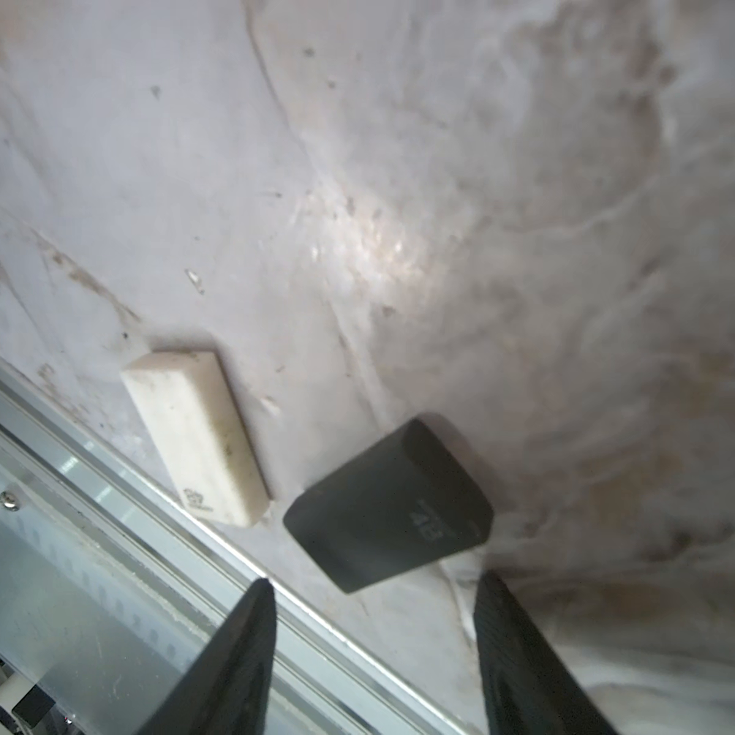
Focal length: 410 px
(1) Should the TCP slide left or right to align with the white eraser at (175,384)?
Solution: left
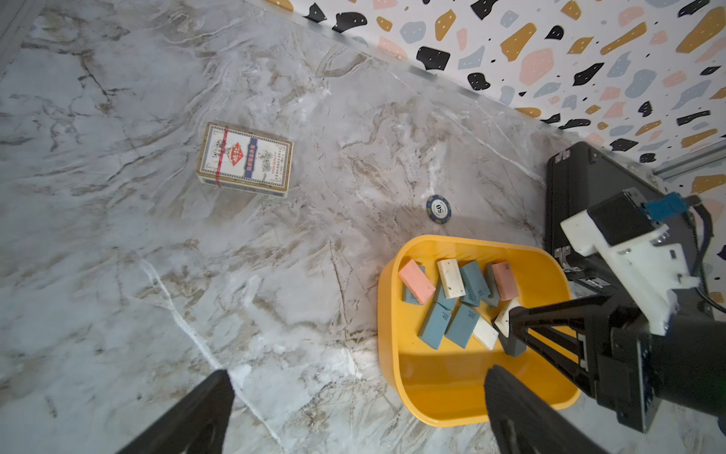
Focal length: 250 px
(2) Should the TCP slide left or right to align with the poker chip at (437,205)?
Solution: right
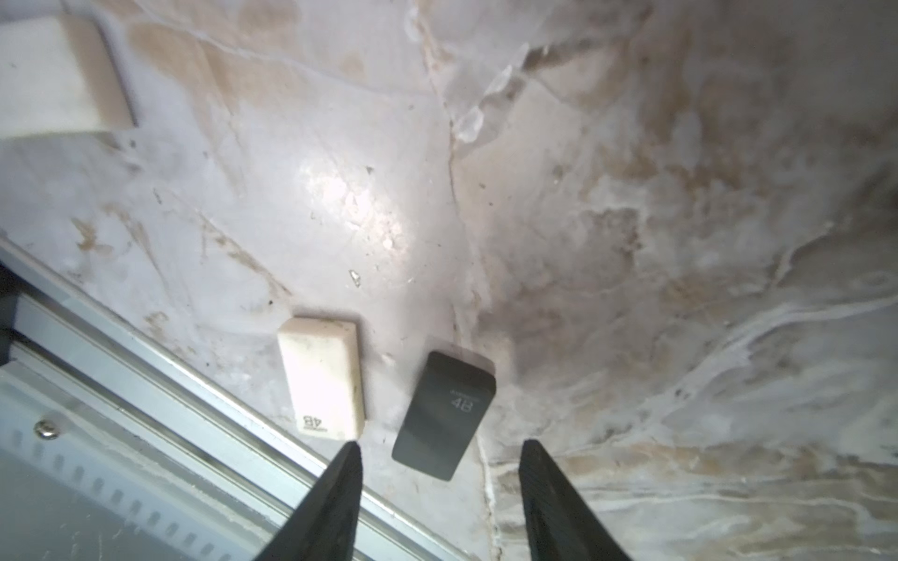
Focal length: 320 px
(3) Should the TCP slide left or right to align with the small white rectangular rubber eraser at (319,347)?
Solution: left
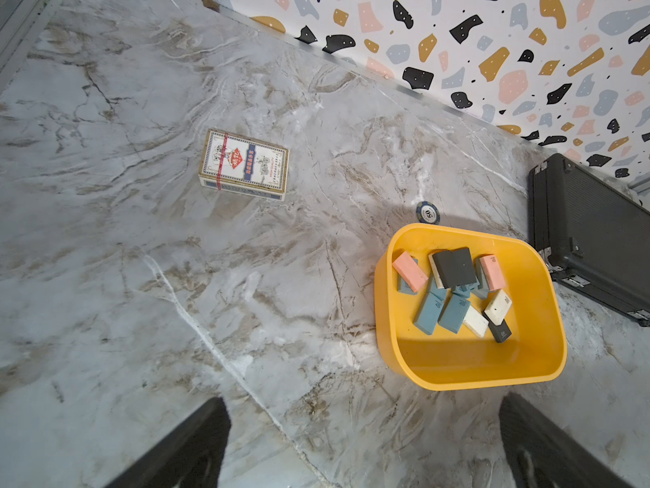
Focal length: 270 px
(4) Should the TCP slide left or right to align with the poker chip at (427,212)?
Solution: right
